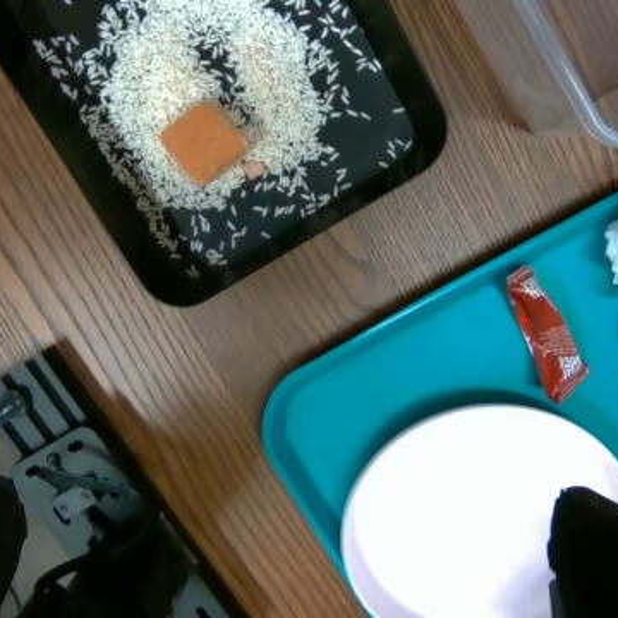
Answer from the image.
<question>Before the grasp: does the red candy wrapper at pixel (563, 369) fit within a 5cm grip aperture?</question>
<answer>Yes.</answer>
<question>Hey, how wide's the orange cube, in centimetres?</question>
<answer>3.7cm.</answer>
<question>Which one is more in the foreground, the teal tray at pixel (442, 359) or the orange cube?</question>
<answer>The orange cube.</answer>
